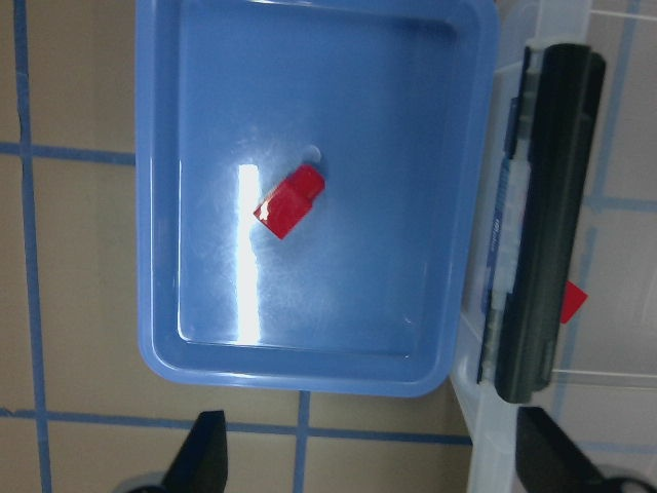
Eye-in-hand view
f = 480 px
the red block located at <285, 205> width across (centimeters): 3
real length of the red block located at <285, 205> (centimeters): 5
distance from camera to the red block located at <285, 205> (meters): 0.35
